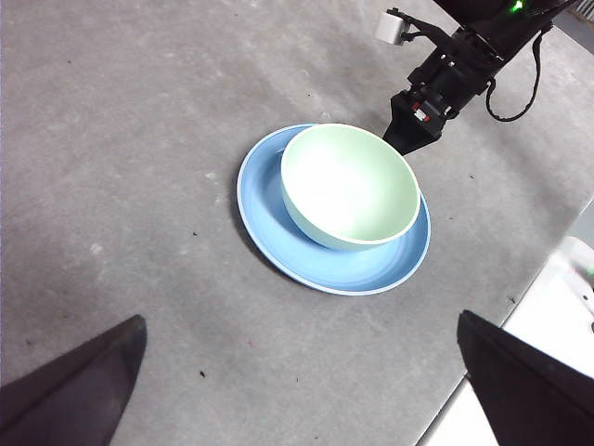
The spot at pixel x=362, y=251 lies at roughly 41.6 centimeters from the camera.
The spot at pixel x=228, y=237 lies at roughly 39.0 centimeters from the camera.
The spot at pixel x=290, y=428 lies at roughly 32.1 centimeters from the camera.
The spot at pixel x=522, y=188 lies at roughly 54.5 centimeters from the camera.
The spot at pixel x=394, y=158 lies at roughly 42.3 centimeters from the camera.
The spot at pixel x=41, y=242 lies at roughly 34.1 centimeters from the camera.
